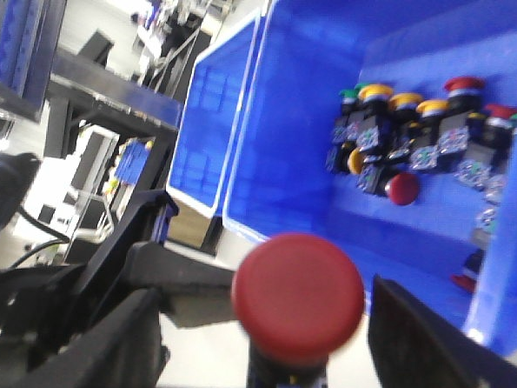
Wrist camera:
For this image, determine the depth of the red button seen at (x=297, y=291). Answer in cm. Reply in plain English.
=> The red button seen at (x=297, y=291) has a depth from the camera of 11.0 centimeters.
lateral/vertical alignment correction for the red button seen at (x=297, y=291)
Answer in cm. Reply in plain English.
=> To aim the arm at the red button seen at (x=297, y=291), jog it 0.9 centimeters to the right and 1.0 centimeters up.
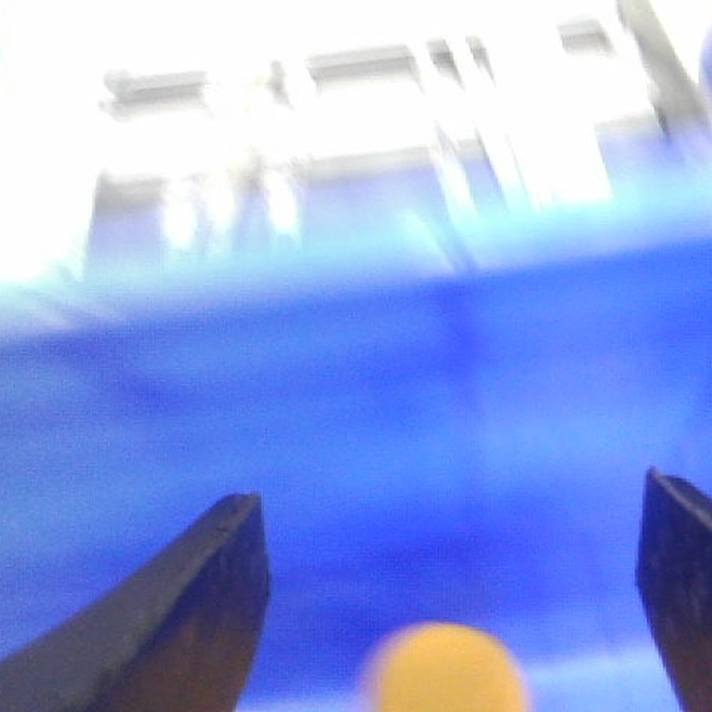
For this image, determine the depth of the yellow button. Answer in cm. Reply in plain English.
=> The yellow button has a depth from the camera of 18.6 centimeters.
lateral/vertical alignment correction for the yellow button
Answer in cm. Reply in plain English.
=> To aim the arm at the yellow button, jog it 0.4 centimeters to the left and 7.2 centimeters down.
